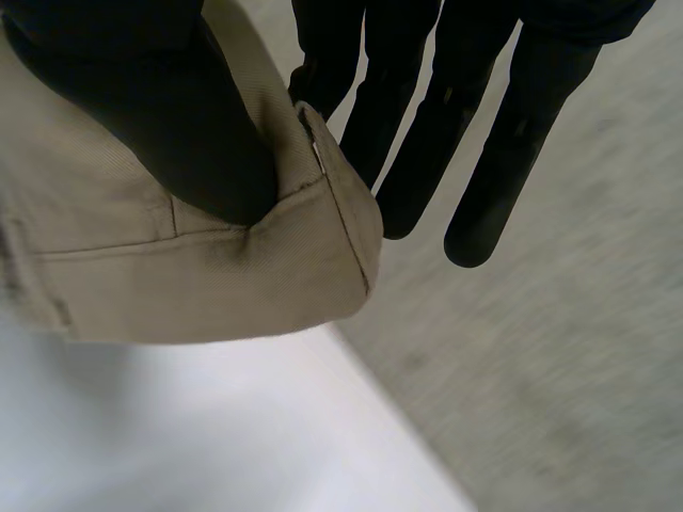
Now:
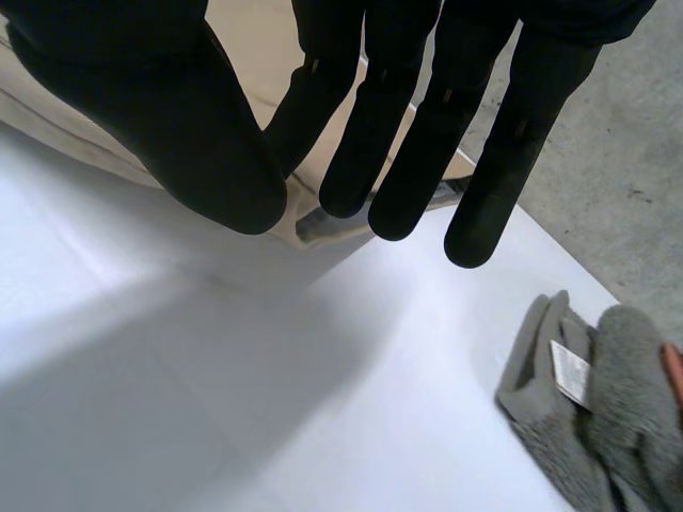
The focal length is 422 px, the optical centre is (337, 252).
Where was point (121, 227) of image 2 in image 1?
out of view
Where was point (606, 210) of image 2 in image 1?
[521, 482]
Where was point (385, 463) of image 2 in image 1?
out of view
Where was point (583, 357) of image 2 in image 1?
out of view
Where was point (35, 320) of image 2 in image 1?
out of view
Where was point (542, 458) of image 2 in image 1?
out of view
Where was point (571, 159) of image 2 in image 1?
[486, 423]
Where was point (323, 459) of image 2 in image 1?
out of view
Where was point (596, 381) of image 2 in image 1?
out of view
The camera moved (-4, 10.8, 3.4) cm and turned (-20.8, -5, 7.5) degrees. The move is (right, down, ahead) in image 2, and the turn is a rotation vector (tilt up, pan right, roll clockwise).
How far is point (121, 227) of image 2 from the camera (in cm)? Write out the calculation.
Match in image 1: out of view, so can't triangulate
Depth by eye ~ 17.2 cm
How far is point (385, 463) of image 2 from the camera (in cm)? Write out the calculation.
Match in image 1: out of view, so can't triangulate
Depth by eye ~ 17.2 cm
